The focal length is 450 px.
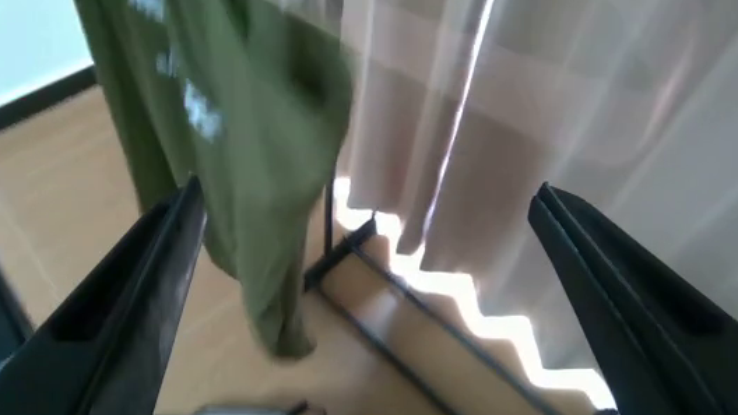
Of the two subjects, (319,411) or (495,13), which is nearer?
(495,13)

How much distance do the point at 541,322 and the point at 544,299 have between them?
0.294 feet

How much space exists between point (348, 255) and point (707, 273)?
2.570ft

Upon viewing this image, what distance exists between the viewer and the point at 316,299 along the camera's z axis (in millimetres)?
1180

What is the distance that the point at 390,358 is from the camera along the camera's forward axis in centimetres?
109.4

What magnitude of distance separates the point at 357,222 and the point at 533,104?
68.9 centimetres

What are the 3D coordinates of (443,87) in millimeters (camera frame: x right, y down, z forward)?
(128, -207, 798)

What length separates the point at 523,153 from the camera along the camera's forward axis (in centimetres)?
77.8

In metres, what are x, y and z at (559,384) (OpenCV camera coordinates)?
(0.433, 0.404, 1.046)

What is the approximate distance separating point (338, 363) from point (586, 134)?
74.6cm

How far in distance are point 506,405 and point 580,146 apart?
63.6cm

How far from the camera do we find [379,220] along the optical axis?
1226 millimetres

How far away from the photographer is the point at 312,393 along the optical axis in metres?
1.054

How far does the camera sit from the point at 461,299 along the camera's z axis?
1156mm

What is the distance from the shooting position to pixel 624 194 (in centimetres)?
70.1

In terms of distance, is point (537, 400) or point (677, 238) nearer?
point (677, 238)

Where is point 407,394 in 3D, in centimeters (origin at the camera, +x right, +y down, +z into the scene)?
(8.9, 43.5, 104.7)

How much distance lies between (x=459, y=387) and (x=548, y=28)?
0.789 m

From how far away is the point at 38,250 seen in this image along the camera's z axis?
4.092ft

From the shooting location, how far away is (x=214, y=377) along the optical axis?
1.070 meters

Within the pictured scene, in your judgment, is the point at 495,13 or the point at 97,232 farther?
the point at 97,232
